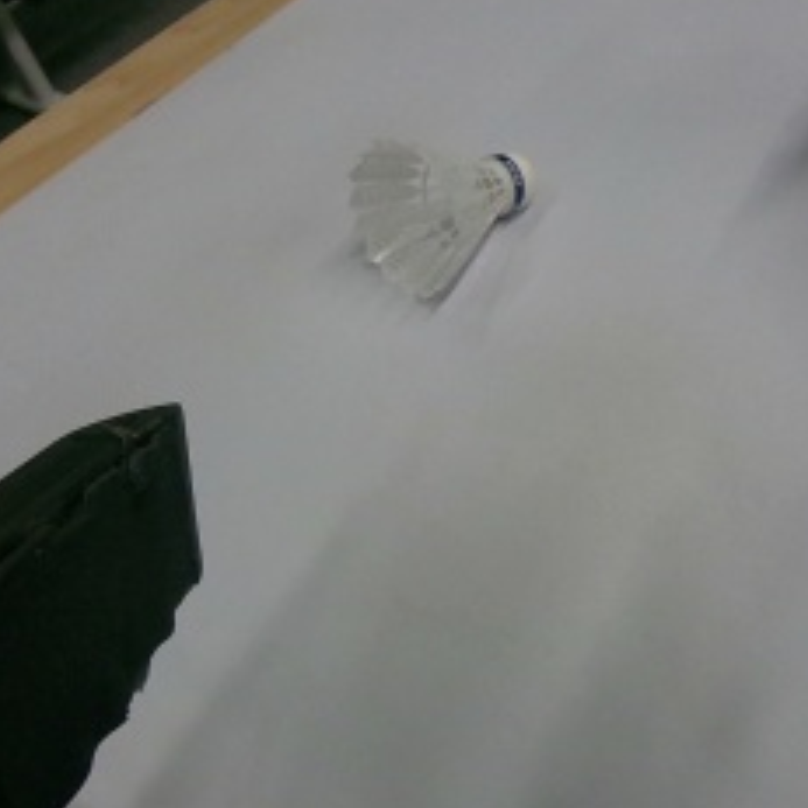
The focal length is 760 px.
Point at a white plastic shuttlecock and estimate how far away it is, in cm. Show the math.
Pixel: (431, 204)
Edges: (374, 145), (480, 241)
Span in the image = sqrt((480 - 374)**2 + (241 - 145)**2) = 143 px
Real span ~ 5.7 cm
Distance from the camera = focal length * real span / span in the image = 760 * 5.7 / 143 = 30.3 cm
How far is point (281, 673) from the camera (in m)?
0.23
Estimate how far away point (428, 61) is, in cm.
43.3
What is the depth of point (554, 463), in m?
0.27
